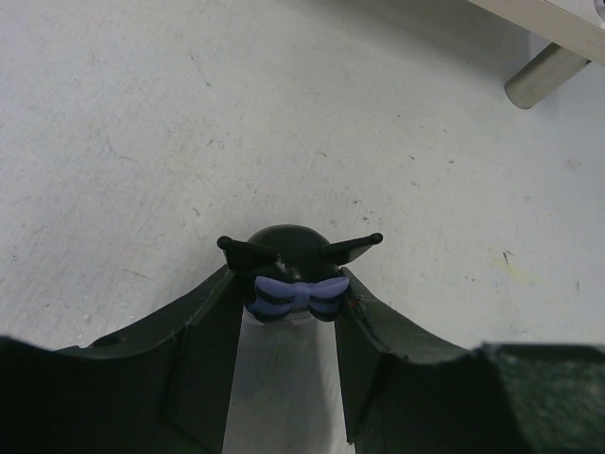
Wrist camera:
Operator: which one is more distant the point at (422, 232) or the point at (577, 149)
Robot: The point at (577, 149)
Operator: Depth of the point at (298, 88) from the viewer?
Robot: 8.1 in
Operator: I'd like the distance from the camera to the point at (557, 198).
Robot: 9.2 in
Operator: Find the distance between the point at (301, 233) and the camera.
Robot: 5.2 in
Operator: Can you tell how much farther the camera is from the point at (249, 126) than from the point at (561, 428)?
Robot: 6.3 in
